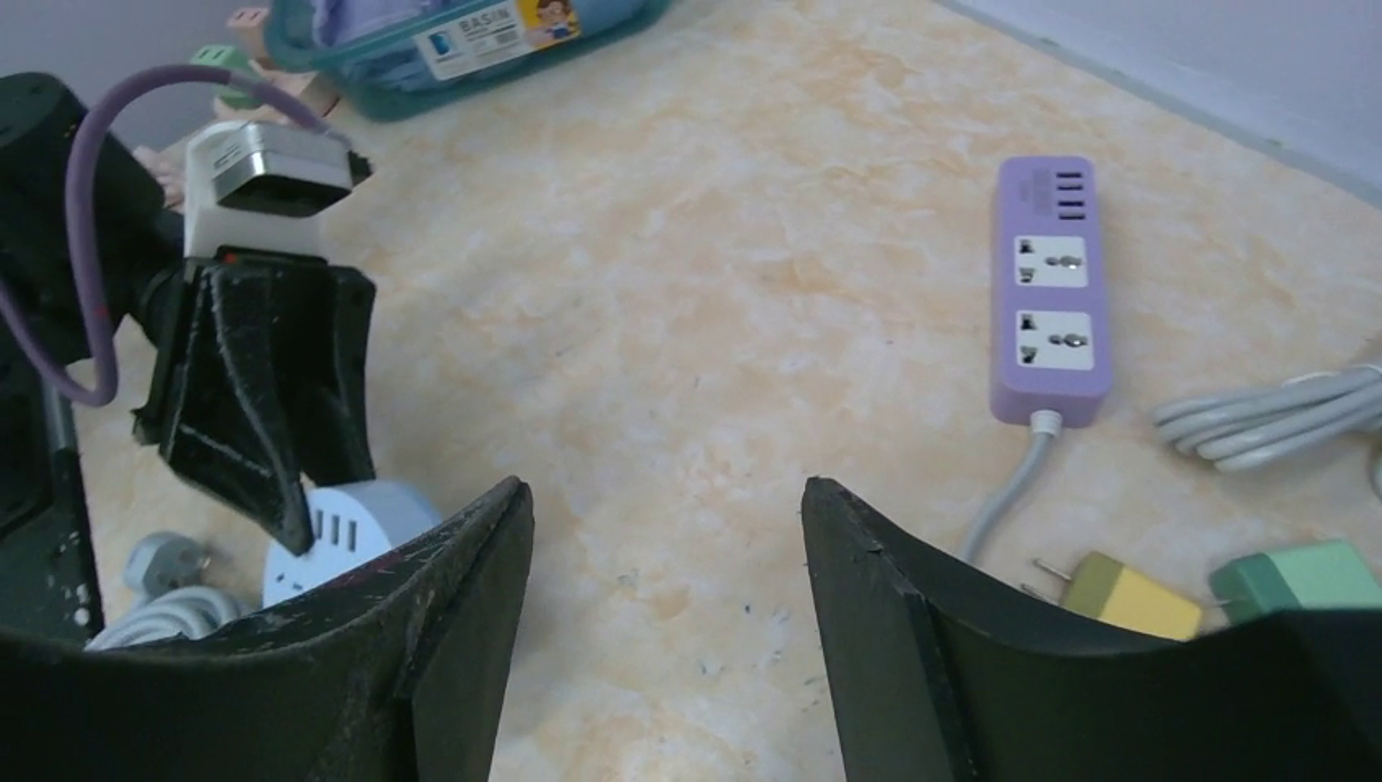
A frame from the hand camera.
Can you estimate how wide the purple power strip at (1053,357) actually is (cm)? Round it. Close to 5 centimeters.
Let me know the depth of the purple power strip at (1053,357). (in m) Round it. I'd say 0.34 meters.
